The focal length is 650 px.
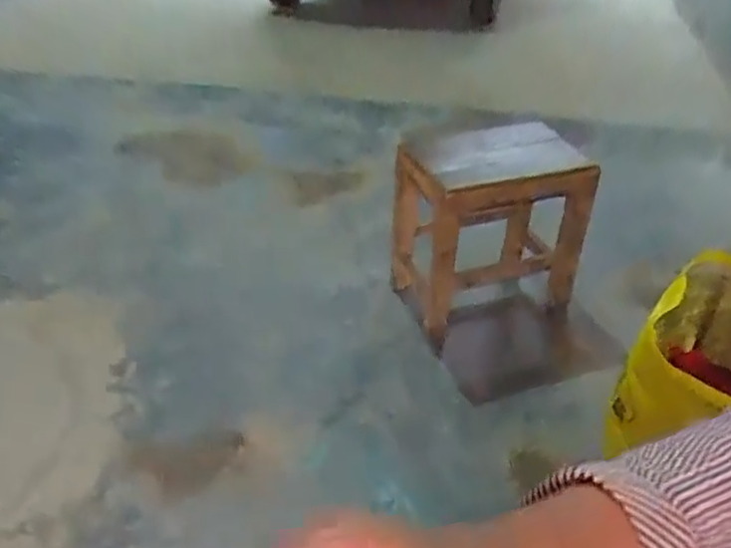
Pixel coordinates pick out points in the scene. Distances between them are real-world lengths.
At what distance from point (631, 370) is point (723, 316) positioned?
190 mm

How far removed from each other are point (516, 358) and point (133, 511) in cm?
67.9

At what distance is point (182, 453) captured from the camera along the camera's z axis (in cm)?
88.6

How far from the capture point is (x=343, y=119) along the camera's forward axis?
1781mm

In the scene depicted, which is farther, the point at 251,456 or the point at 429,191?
the point at 429,191

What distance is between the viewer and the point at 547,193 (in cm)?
96.3

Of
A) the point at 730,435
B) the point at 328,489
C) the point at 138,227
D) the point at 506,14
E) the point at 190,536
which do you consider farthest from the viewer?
the point at 506,14

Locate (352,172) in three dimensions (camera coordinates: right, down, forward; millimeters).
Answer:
(-35, -266, 1706)

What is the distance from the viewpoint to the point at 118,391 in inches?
39.37

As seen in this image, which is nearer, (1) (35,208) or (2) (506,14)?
(1) (35,208)

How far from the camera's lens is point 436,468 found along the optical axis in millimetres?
954

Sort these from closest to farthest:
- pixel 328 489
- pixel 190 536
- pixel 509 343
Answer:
pixel 190 536
pixel 328 489
pixel 509 343

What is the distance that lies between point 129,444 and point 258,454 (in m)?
0.179

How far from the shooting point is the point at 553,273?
104.8 centimetres

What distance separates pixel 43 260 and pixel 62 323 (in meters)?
0.339

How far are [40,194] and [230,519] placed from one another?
0.750 m

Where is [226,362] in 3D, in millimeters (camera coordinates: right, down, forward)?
(-222, 141, 1038)

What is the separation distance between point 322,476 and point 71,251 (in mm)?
788

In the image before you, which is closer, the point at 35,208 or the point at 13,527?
the point at 13,527

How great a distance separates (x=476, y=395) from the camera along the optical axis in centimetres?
115.9

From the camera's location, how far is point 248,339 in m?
1.193

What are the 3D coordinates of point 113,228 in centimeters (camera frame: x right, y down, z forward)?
(-51.1, -9.2, 131.3)

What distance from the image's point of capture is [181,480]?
85.7 centimetres
